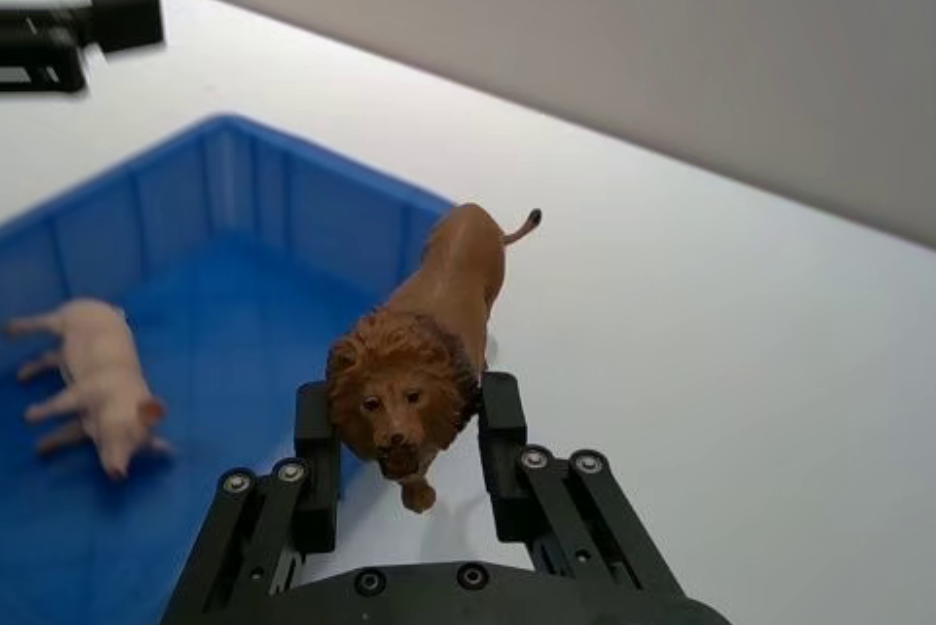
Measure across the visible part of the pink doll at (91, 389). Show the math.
Physical span ≈ 4.7 cm
Edges: (26, 416), (140, 369)
Apparent span = sqrt((140 - 26)^2 + (416 - 369)^2) = 123 px
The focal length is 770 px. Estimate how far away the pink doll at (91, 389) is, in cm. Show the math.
Depth = focal length * physical span / apparent span = 770 * 4.7 / 123 = 29.4 cm
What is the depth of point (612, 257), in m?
0.456
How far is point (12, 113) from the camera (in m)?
0.544
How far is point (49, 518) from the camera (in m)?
0.293
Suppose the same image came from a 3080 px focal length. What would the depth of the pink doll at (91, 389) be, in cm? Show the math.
Depth = focal length * physical span / apparent span = 3080 * 4.7 / 123 = 117.7 cm
